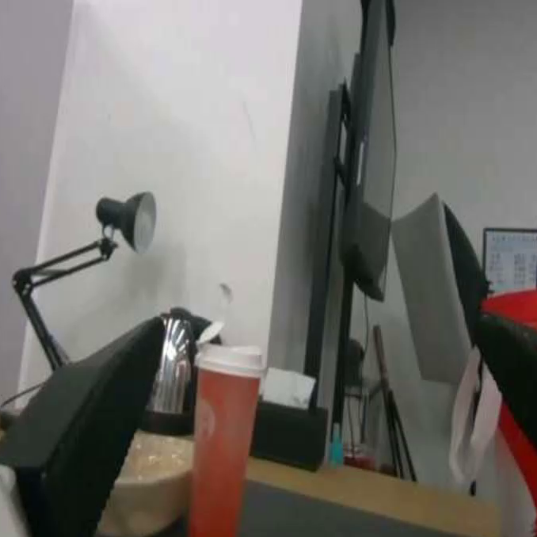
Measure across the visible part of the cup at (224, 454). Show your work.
Physical size ≈ 6.2 cm
Opposite edges: (194, 453), (247, 456)
Size in pixels = √((247 − 194)² + (456 − 453)²) = 53 px
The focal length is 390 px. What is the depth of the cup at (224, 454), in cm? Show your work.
Distance from the camera = focal length × physical size / size in pixels = 390 × 6.2 / 53 = 45.6 cm
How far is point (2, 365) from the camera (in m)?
1.218
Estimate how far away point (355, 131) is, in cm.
100.0
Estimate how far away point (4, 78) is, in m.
1.195
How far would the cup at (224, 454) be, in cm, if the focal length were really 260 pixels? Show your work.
Distance from the camera = focal length × physical size / size in pixels = 260 × 6.2 / 53 = 30.4 cm
